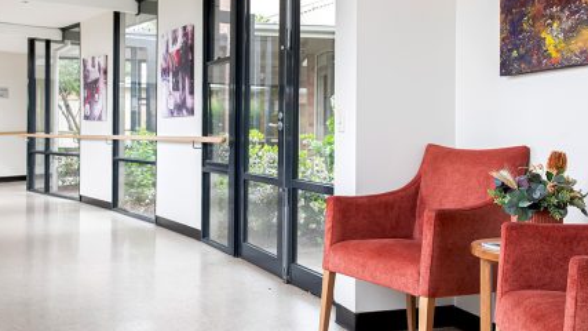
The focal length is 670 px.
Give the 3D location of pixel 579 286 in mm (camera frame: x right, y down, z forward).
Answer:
(721, 304, 1696)

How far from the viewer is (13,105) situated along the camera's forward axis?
13.0 m

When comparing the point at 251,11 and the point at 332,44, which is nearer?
the point at 332,44

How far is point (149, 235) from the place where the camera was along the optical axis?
22.3ft

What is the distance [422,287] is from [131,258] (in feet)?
10.9

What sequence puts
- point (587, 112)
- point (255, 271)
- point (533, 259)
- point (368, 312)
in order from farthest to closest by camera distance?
point (255, 271) > point (368, 312) > point (587, 112) > point (533, 259)

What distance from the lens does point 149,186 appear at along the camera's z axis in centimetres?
799

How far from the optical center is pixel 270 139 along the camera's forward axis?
5119 millimetres

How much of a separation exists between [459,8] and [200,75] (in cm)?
319

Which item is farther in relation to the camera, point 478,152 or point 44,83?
point 44,83

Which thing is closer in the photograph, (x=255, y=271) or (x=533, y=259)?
(x=533, y=259)

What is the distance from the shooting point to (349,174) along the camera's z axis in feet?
12.1

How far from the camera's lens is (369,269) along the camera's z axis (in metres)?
3.07

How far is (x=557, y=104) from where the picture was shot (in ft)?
10.0

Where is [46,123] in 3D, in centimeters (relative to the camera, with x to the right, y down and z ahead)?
(-409, -70, 1107)

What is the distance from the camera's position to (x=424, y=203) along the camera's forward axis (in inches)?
137

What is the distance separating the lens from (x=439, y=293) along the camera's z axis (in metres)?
2.80

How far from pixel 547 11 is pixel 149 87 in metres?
5.71

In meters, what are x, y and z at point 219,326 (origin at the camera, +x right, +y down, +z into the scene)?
(-0.40, 0.86, 3.63)

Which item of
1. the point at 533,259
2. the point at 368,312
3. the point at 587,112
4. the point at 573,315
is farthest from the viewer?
the point at 368,312

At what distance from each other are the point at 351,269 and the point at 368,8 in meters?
1.42

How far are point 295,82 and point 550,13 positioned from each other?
1.96m

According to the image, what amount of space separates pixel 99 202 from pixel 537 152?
23.3ft
